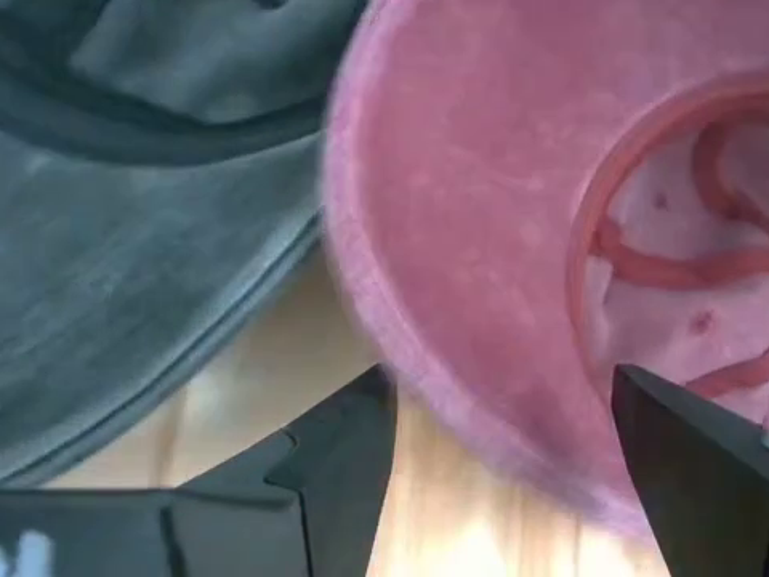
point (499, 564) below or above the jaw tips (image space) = below
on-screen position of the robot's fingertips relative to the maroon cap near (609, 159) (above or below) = below
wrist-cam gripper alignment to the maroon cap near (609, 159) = right by 32 mm / up by 39 mm
